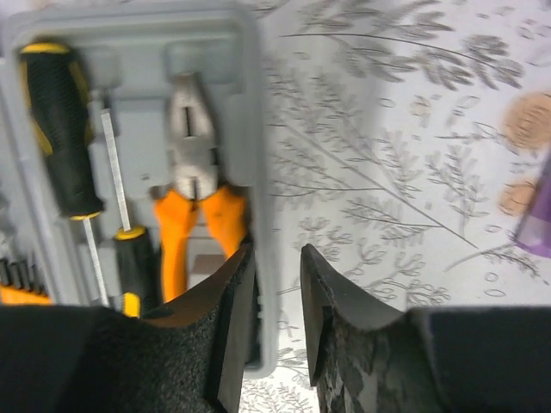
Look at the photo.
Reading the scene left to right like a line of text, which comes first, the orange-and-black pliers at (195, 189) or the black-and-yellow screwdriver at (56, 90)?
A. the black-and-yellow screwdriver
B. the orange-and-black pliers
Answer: A.
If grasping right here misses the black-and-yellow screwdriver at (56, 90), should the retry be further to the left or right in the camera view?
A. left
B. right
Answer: A.
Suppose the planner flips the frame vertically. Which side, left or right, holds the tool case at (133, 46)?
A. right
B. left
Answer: B.
